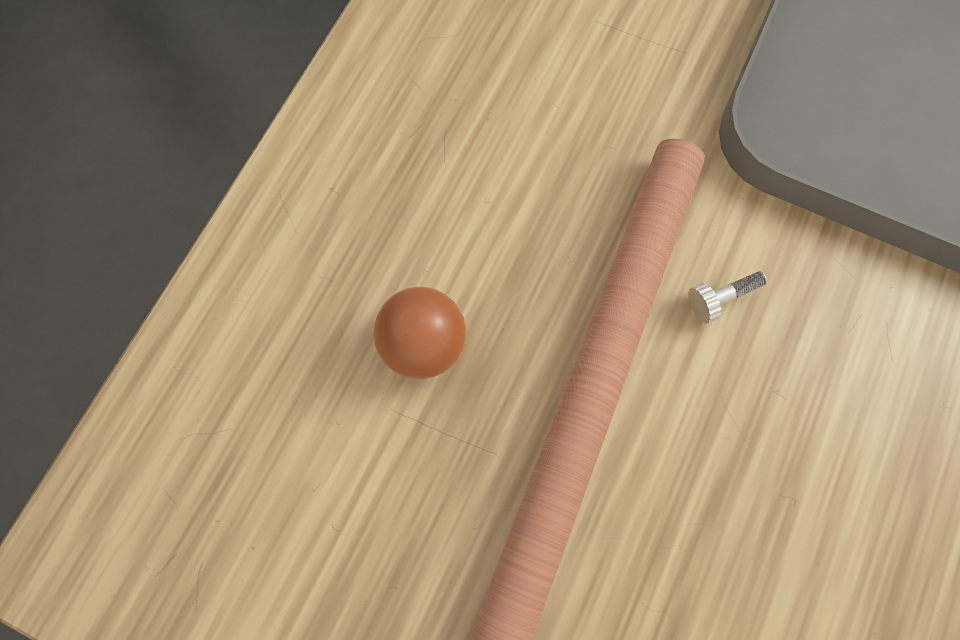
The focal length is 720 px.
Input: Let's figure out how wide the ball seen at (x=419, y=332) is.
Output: Width-wise, the ball seen at (x=419, y=332) comes in at 0.041 metres.
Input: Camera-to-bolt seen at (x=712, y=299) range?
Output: The range from the camera to the bolt seen at (x=712, y=299) is 0.339 metres.
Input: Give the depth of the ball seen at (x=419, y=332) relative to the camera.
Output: From the viewpoint of this photo, the ball seen at (x=419, y=332) is 0.310 metres away.
